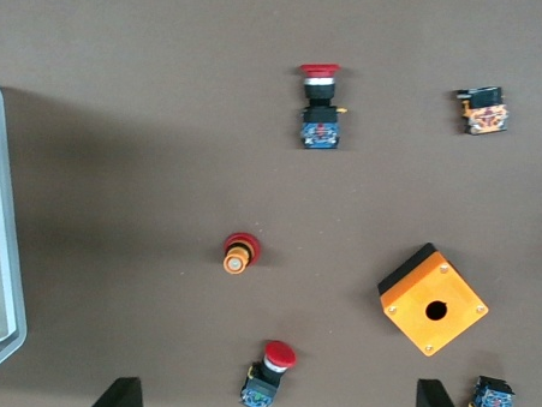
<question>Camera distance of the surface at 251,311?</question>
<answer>About 52.5 centimetres.</answer>
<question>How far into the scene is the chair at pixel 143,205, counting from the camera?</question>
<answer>This image doesn't seem to have a chair in it.</answer>
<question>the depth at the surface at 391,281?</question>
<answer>The camera is 48.2 centimetres from the surface at 391,281.</answer>
